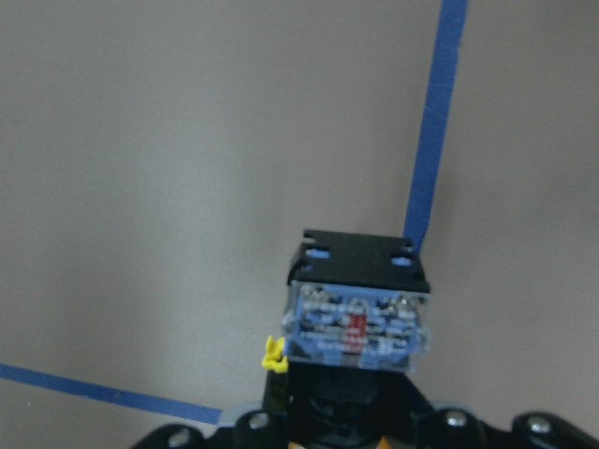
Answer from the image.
Question: Depth of the spot at pixel (297, 353) from the viewer?
Answer: Roughly 10.6 centimeters

Question: What is the true 3D distance from the spot at pixel (96, 266) to the spot at pixel (297, 353)?
Answer: Roughly 15.3 centimeters

Question: What's the depth of the spot at pixel (96, 266) in this frame?
Answer: Roughly 21.9 centimeters

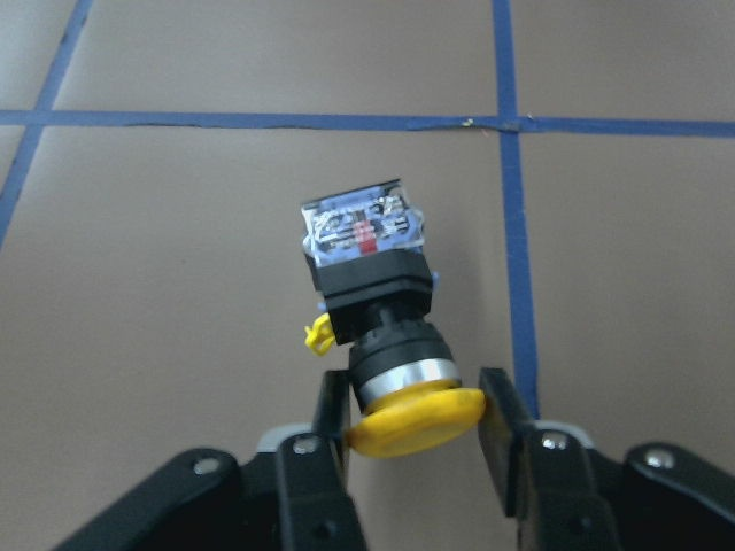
Question: Depth of the spot at pixel (281, 123) from the viewer?
Answer: Roughly 26.9 centimeters

Question: What is the true 3D distance from the spot at pixel (138, 392) to the spot at pixel (176, 395)?
Answer: Roughly 1.6 centimeters

Question: What's the depth of the spot at pixel (44, 499) in this frame?
Answer: Roughly 20.3 centimeters

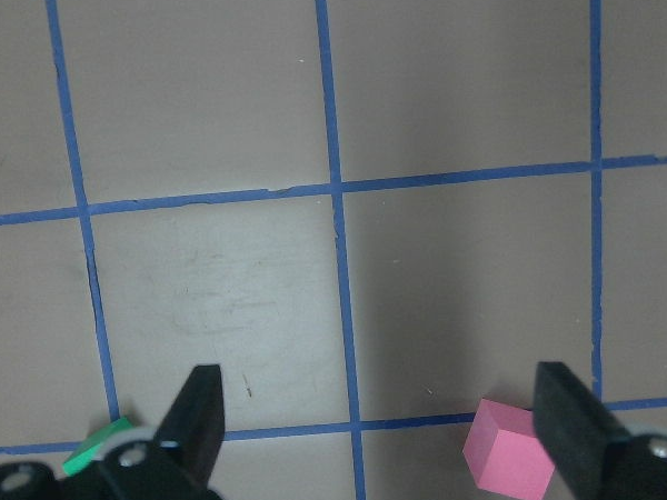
Question: Depth of the spot at pixel (171, 157) from the viewer?
Answer: Roughly 48.0 centimeters

Question: What is the true 3D distance from the spot at pixel (545, 333) to the spot at pixel (77, 479)?
Answer: Roughly 47.3 centimeters

Question: What's the depth of the spot at pixel (624, 3) in this frame?
Answer: Roughly 45.0 centimeters

